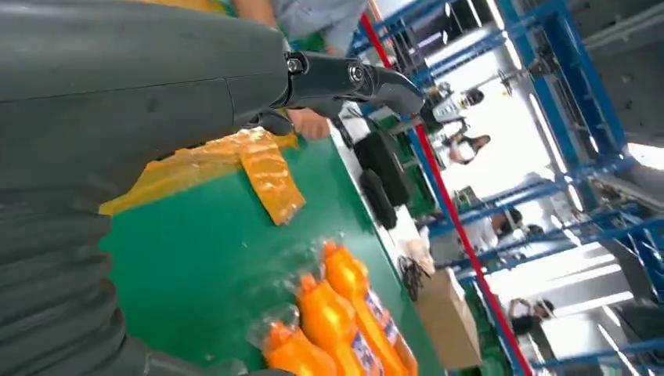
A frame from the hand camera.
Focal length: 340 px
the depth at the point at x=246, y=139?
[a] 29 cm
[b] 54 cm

b

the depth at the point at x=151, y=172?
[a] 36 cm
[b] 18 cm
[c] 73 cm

a

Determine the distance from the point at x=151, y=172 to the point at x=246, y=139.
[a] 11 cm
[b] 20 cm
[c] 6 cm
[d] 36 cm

b

